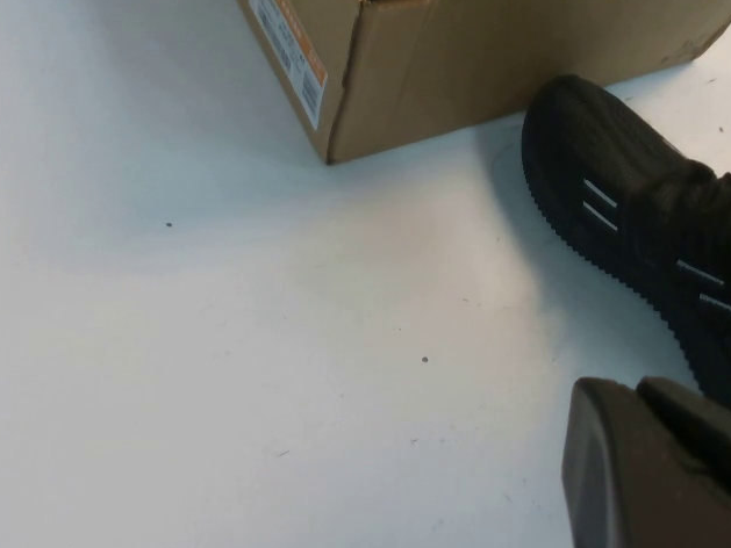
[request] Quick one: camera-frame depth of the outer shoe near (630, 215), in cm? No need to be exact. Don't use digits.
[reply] forty centimetres
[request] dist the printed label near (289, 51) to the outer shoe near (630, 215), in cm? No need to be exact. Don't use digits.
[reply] twenty-two centimetres
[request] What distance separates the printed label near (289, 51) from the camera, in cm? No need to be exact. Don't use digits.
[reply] forty-two centimetres
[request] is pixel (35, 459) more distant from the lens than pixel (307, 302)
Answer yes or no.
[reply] no
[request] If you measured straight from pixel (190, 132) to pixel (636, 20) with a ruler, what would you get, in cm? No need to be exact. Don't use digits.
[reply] twenty-eight centimetres
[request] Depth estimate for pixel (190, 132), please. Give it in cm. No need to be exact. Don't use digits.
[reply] forty-three centimetres
